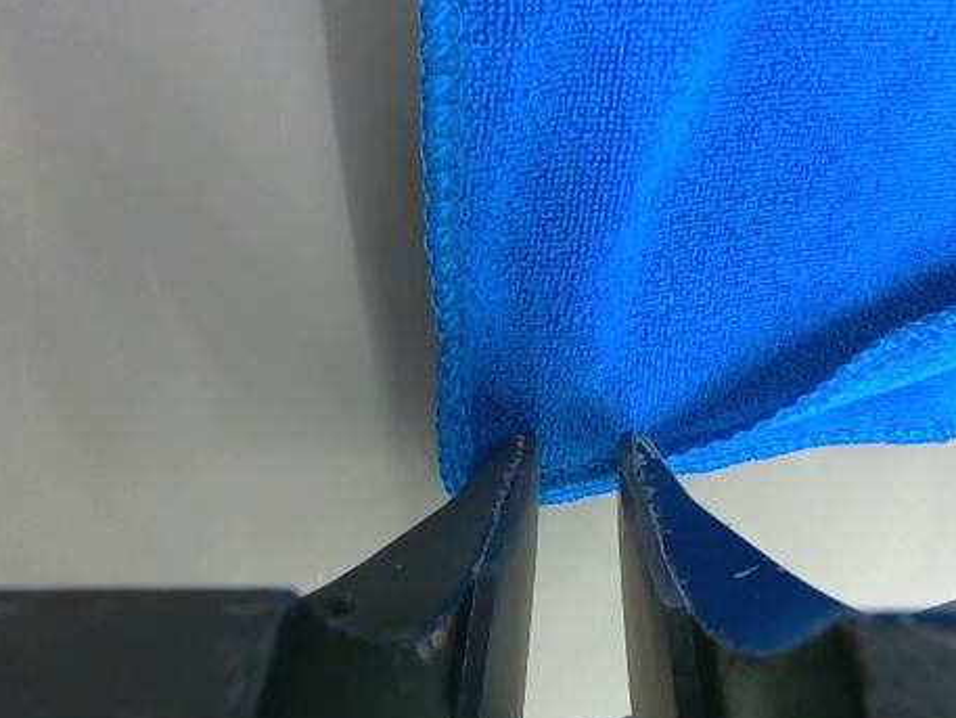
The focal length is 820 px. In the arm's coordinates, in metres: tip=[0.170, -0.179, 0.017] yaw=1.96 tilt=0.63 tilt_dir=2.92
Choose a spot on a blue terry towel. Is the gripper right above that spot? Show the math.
Blue terry towel: pixel (821, 147)
Where the gripper would land: (565, 443)
Offset right in the picture ≈ 0.050 m
Offset up in the picture ≈ 0.052 m
Picture right, in the arm's axes = (cos(yaw), sin(yaw)) = (cos(1.96), sin(1.96)) = (-0.379, 0.925)
Picture up, in the arm's axes = (-sin(yaw), cos(yaw)) = (-0.925, -0.379)
Move = offset right × picture right + offset up × picture up = 0.050 × (-0.379, 0.925) + 0.052 × (-0.925, -0.379) = (-0.067, 0.027) m
Target = tip + move = (0.170, -0.179) + (-0.067, 0.027) = (0.103, -0.152) m
Distance to move = √((-0.067)² + 0.027²) = 0.072 m
Lined up (within 0.02 m)? 0.072 ≥ 0.02, so no
